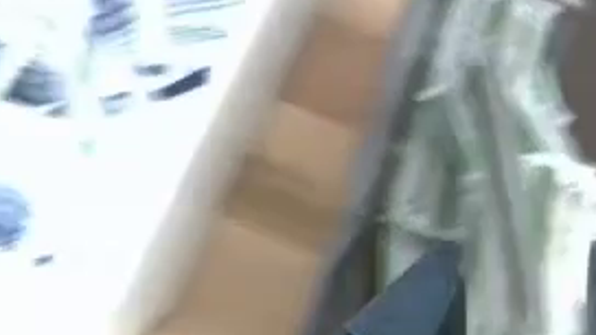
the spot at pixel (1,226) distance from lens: 0.252 m
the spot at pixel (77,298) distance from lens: 0.250 m
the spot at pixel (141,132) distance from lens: 0.250 m
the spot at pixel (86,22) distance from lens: 0.247 m
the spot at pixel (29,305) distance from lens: 0.251 m
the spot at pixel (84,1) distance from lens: 0.248 m
